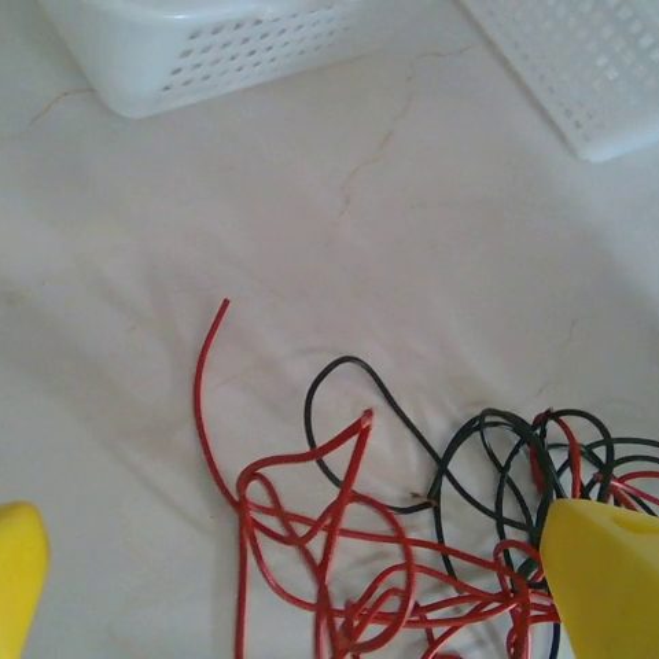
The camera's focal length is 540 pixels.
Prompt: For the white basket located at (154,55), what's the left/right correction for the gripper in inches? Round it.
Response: 2 left

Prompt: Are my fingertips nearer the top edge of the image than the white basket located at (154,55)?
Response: no

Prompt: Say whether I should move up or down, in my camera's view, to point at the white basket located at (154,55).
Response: up

